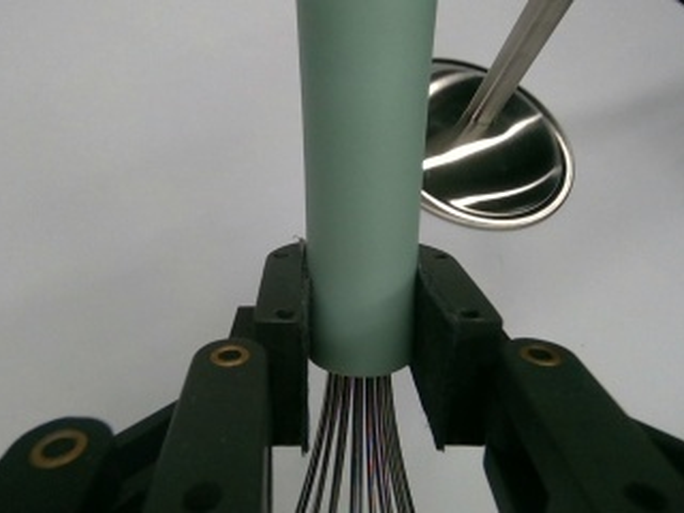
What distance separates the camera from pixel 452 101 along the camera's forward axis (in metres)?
0.316

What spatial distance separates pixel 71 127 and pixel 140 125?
0.038 metres

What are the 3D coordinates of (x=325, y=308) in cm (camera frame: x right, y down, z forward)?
(-0.3, 1.0, 9.1)

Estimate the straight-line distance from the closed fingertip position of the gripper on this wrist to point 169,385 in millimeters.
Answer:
128

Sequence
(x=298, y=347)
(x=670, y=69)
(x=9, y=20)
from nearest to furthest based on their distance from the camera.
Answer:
1. (x=298, y=347)
2. (x=9, y=20)
3. (x=670, y=69)

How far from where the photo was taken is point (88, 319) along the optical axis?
0.208 metres

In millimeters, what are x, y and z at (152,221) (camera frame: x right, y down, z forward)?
(-100, -19, 239)

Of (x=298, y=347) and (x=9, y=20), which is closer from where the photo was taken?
(x=298, y=347)

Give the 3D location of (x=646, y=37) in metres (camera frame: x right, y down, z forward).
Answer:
(0.264, -0.191, 0.421)

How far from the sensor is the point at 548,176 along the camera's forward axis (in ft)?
1.012

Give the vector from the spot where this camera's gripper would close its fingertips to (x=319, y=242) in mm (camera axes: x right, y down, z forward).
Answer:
(-5, -10, -26)

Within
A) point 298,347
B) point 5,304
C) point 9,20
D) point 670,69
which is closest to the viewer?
point 298,347

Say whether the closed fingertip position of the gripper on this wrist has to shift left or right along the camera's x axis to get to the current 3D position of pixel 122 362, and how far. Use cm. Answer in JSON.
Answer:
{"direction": "left", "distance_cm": 10.0}

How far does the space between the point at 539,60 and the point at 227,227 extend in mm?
287

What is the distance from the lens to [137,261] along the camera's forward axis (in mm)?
227

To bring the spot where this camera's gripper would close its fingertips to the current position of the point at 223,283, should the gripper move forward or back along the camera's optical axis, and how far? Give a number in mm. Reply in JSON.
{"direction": "forward", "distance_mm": 117}

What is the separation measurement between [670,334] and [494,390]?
25.4cm

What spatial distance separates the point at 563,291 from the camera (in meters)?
0.272

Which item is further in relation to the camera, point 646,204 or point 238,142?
point 646,204

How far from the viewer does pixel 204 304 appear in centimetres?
22.4

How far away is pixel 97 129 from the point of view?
25.9 centimetres

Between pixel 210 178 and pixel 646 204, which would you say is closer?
pixel 210 178

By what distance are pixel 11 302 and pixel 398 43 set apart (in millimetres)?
215

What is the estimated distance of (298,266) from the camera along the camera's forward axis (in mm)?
94

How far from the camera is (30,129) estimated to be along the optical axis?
25.0 cm

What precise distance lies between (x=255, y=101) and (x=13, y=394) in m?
0.209

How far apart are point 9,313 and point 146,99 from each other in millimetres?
148
